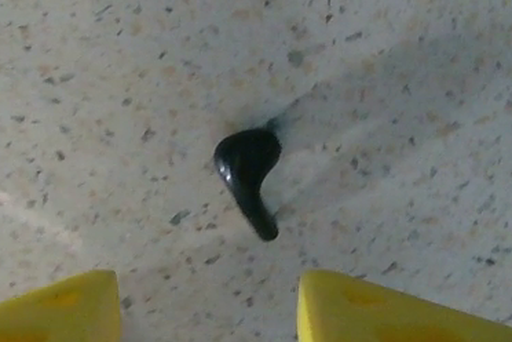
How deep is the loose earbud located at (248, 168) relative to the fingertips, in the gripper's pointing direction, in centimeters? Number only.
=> 3.7
